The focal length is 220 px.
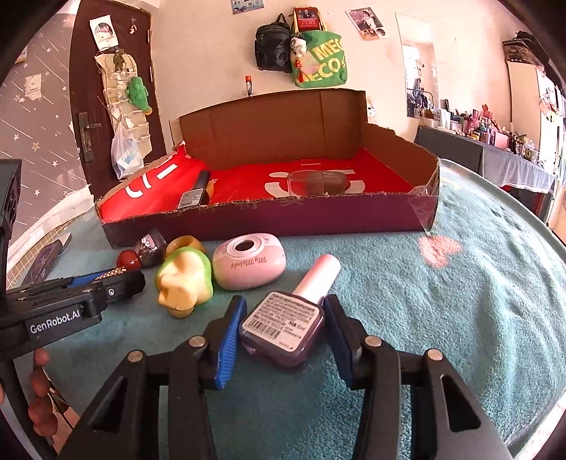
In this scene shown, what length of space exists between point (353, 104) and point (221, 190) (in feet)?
0.902

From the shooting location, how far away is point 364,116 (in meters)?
0.308

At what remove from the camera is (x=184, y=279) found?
11.4 centimetres

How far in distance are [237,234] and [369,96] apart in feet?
4.752

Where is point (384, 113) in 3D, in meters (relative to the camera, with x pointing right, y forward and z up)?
(0.676, 1.145, 0.890)

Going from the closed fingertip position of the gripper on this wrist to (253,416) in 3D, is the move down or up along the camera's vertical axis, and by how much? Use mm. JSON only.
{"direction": "down", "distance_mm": 39}

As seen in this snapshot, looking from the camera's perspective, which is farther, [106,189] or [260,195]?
[106,189]

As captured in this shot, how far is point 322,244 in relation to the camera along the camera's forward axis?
0.173 metres

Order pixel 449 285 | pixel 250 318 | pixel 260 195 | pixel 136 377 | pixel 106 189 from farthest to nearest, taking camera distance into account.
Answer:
1. pixel 106 189
2. pixel 260 195
3. pixel 449 285
4. pixel 250 318
5. pixel 136 377

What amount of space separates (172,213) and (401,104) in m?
1.598

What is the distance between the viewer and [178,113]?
3.851ft

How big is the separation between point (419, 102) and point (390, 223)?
14.233 feet

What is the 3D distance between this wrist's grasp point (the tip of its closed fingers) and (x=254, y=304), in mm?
19

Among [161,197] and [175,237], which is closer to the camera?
[175,237]

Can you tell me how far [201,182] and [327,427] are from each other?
10.67 inches

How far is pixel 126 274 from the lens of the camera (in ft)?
0.424

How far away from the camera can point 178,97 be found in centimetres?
110.3

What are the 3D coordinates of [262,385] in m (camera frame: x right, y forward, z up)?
(-0.010, 0.087, -0.066)

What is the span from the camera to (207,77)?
1034mm

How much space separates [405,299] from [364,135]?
1.026 ft

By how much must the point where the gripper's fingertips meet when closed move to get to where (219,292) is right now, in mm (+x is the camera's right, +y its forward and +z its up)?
(-45, 12, 5)

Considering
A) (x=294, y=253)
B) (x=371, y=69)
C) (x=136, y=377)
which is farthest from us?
(x=371, y=69)

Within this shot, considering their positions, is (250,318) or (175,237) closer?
(250,318)

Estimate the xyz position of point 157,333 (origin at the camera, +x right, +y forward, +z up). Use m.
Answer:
(-0.081, 0.114, -0.056)

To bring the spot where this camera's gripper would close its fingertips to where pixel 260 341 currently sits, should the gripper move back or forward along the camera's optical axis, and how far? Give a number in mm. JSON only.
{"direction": "back", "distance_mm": 43}

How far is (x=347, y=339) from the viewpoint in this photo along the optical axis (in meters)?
0.076

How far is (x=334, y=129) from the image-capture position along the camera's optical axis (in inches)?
13.58
